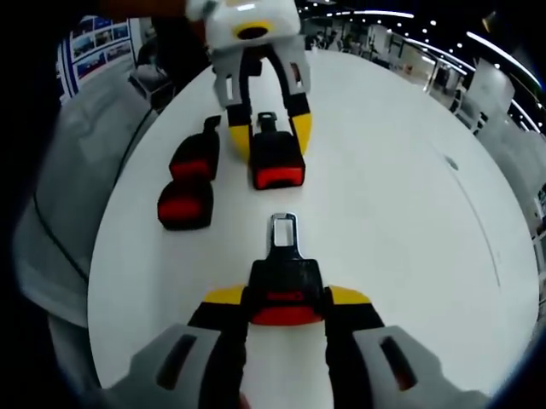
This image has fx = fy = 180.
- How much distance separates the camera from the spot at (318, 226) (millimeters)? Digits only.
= 162
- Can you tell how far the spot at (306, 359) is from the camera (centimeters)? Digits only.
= 9.9
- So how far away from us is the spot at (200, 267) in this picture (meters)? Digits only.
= 0.138
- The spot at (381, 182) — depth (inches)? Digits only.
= 7.7
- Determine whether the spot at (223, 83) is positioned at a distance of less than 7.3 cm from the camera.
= No.
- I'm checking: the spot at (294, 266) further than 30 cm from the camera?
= No.
